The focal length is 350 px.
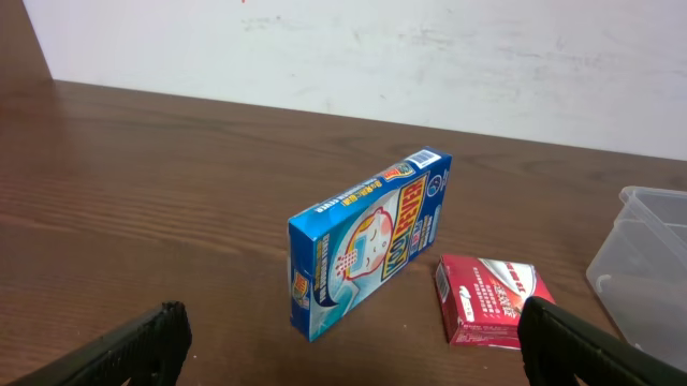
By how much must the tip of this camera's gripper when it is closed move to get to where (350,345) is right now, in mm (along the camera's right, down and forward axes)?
(4, 81, 167)

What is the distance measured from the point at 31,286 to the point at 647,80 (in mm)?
808

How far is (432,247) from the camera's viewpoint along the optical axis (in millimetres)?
360

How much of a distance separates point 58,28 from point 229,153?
394 mm

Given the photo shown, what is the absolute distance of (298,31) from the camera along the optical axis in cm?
54.0

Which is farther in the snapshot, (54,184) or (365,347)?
(54,184)

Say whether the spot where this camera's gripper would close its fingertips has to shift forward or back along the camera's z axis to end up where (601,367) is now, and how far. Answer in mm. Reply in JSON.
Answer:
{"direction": "back", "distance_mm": 30}

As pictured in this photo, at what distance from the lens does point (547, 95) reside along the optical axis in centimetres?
56.3

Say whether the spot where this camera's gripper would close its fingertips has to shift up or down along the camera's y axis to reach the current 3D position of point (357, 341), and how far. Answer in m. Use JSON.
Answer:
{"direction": "down", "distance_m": 0.079}

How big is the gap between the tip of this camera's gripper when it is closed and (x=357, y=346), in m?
0.186

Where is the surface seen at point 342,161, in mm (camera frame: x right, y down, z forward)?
(-4, -45, 484)

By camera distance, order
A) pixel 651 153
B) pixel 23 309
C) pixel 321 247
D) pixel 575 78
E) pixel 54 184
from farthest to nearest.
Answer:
pixel 651 153
pixel 575 78
pixel 54 184
pixel 23 309
pixel 321 247

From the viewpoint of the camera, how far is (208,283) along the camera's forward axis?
0.968ft

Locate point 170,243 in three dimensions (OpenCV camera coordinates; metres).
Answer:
(-0.166, 0.048, 0.327)

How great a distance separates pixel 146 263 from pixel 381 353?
0.216m

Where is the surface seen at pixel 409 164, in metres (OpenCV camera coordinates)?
(0.051, -0.024, 0.283)

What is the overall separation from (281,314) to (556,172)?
1.515 ft

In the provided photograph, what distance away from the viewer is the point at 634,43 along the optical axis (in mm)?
511

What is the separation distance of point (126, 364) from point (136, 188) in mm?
375

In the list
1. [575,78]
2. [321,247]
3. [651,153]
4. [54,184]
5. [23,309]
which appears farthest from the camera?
[651,153]

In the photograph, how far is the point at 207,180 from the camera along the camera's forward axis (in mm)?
416

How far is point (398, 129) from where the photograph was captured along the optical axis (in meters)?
0.590

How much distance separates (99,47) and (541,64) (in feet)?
2.368

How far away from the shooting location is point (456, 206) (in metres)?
0.424

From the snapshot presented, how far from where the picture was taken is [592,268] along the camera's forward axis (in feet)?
1.084

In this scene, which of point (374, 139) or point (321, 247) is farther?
point (374, 139)

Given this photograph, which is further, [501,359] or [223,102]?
[223,102]
